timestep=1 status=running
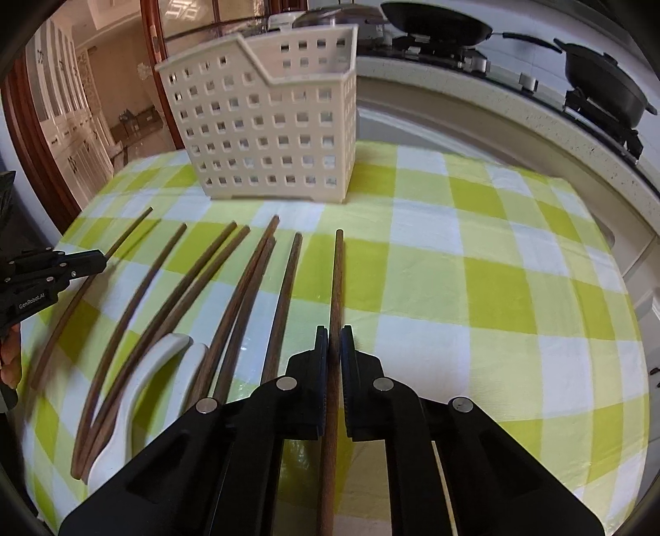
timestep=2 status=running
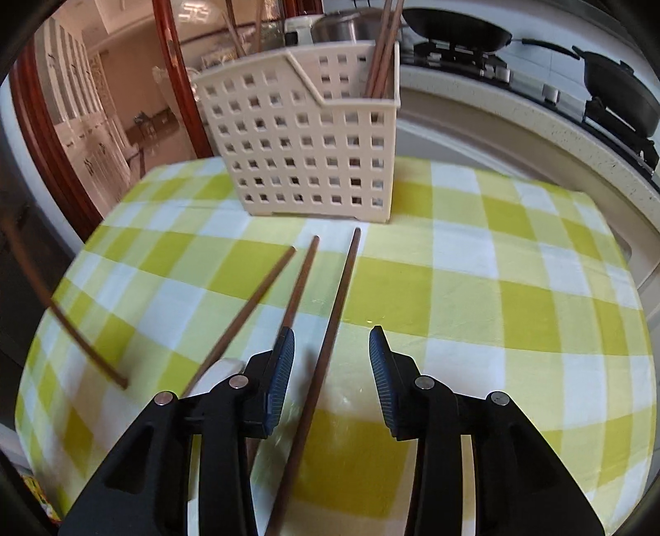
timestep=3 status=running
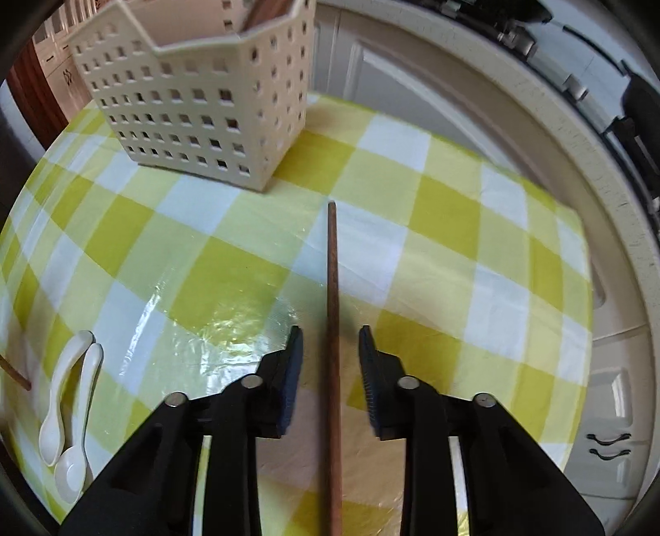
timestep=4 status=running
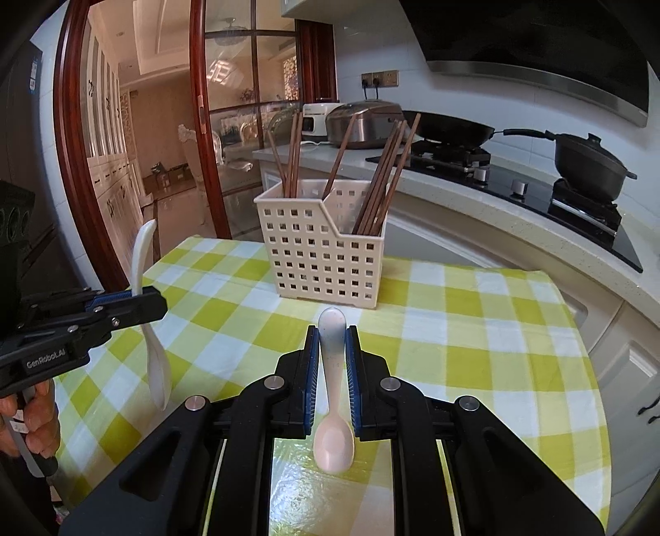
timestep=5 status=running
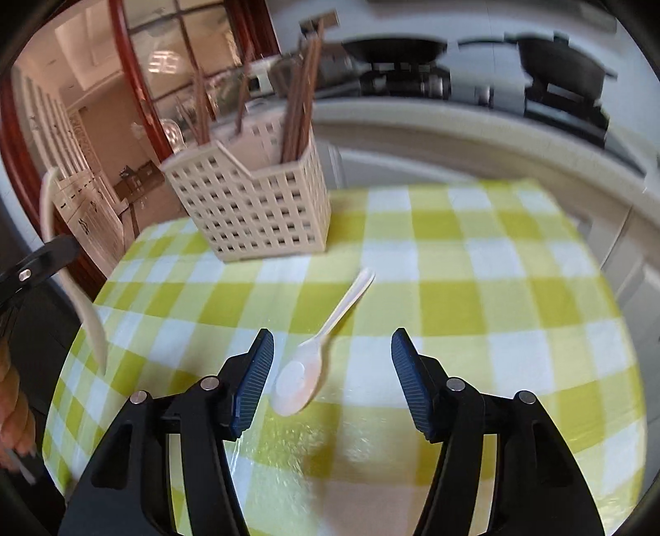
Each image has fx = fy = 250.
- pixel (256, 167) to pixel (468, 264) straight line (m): 0.260
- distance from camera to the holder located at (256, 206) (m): 0.237
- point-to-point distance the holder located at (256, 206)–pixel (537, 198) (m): 0.385
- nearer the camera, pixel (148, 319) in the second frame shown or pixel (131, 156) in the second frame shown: pixel (148, 319) in the second frame shown
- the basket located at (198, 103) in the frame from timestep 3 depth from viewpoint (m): 0.093
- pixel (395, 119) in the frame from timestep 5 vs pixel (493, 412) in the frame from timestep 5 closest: pixel (493, 412) in the frame from timestep 5
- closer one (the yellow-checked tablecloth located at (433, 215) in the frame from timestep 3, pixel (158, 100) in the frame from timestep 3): pixel (158, 100) in the frame from timestep 3
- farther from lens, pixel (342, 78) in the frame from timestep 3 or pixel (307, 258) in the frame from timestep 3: pixel (342, 78) in the frame from timestep 3
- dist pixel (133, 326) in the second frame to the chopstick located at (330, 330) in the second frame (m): 0.181
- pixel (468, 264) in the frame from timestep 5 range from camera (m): 0.228
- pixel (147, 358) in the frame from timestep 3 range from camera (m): 0.117
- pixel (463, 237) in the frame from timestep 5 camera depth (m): 0.254
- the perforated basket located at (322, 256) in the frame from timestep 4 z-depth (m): 0.301
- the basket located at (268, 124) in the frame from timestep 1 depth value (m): 0.159
